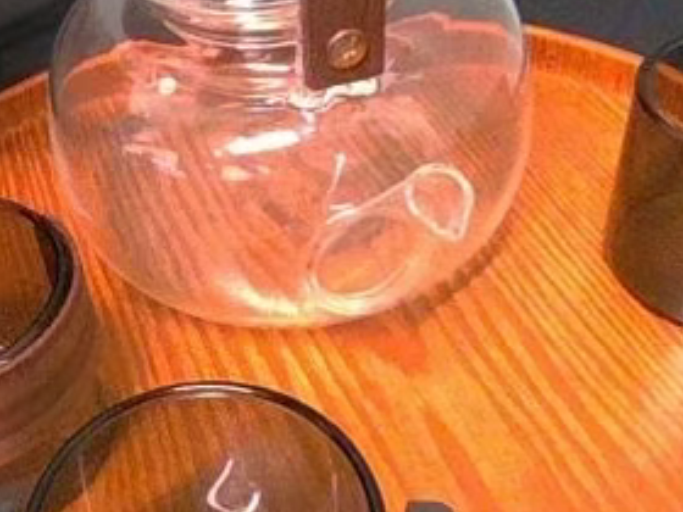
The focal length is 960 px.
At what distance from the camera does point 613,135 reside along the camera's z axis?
33.8 cm

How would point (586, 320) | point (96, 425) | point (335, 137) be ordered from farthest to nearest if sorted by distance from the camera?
point (586, 320) → point (335, 137) → point (96, 425)

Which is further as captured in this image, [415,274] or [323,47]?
[415,274]

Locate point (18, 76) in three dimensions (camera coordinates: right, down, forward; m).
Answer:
(-0.136, -0.076, 0.390)

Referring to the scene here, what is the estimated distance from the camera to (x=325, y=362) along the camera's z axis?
0.27m

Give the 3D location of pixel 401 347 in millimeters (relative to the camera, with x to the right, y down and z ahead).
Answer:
(16, 25, 275)

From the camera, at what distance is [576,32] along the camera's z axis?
0.39 m

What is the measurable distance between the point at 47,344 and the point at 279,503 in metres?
0.06

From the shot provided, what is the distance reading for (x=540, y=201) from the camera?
31.7cm

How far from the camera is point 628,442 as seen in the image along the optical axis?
0.825 feet

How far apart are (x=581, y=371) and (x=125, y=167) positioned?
5.19 inches

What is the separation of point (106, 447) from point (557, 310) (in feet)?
0.48

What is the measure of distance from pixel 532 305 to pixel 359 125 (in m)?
0.08

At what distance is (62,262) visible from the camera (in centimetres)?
21.9

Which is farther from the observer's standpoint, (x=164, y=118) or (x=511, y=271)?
(x=511, y=271)

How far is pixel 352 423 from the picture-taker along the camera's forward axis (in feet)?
0.84

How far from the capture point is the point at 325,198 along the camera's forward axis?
0.24 m

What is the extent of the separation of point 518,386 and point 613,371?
2.5 centimetres

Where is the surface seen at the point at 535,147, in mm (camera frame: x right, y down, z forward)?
(63, -36, 336)

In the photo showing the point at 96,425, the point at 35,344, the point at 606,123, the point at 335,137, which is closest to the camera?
the point at 96,425

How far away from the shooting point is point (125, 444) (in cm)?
18.4

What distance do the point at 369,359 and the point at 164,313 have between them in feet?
0.20

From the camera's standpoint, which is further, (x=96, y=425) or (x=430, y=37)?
(x=430, y=37)
